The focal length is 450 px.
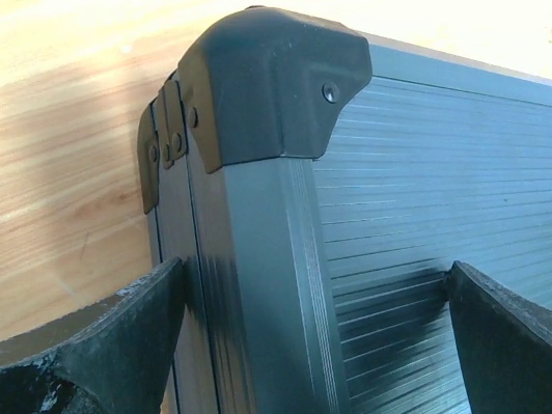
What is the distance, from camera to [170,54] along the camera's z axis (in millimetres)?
215

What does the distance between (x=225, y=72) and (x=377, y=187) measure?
58mm

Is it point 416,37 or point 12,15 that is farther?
point 416,37

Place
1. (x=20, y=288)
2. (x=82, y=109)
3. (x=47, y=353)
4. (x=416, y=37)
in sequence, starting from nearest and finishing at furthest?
(x=47, y=353) → (x=20, y=288) → (x=82, y=109) → (x=416, y=37)

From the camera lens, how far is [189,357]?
0.487 ft

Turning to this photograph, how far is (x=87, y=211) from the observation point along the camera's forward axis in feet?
0.608

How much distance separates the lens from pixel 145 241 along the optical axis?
0.194m

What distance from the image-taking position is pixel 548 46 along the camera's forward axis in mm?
425

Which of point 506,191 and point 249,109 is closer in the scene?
point 249,109

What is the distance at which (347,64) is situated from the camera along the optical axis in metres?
0.140

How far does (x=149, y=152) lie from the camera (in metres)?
0.177

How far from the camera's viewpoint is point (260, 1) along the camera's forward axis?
0.812ft

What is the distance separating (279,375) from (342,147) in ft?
0.228

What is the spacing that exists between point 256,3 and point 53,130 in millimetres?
126

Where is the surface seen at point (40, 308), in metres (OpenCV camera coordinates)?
(-0.085, 0.037, 0.171)

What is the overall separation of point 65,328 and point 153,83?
141 mm

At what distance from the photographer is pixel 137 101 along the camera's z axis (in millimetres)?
203

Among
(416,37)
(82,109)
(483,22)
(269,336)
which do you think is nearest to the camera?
(269,336)

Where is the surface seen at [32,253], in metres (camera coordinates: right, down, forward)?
(-0.089, 0.017, 0.173)

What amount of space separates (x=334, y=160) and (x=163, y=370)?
7.7 centimetres

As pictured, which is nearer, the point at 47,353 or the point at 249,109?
the point at 47,353

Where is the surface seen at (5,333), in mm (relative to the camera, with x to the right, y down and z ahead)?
(-94, 44, 165)

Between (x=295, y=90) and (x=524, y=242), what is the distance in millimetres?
120
